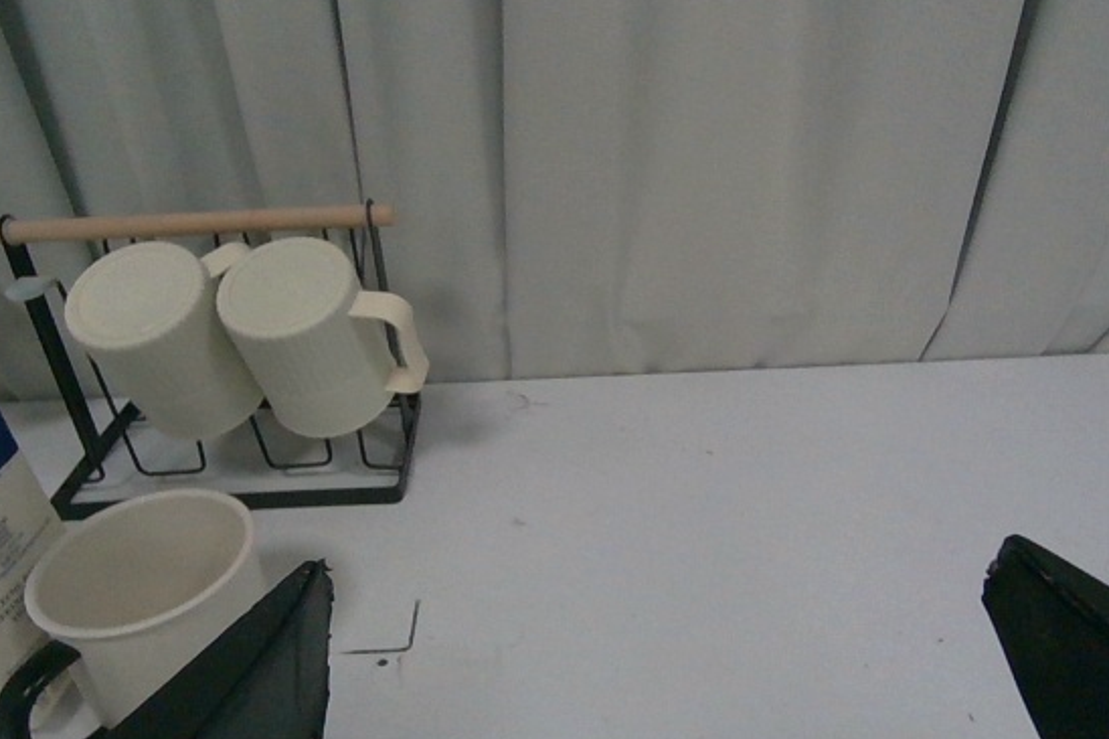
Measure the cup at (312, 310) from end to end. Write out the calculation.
Actual span ≈ 11.6 cm
Edges: (273, 242), (374, 416)
Span in the image = √((374 - 273)² + (416 - 242)²) = 201 px
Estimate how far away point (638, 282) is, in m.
0.595
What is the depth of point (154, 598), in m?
0.409
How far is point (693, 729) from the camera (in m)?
0.376
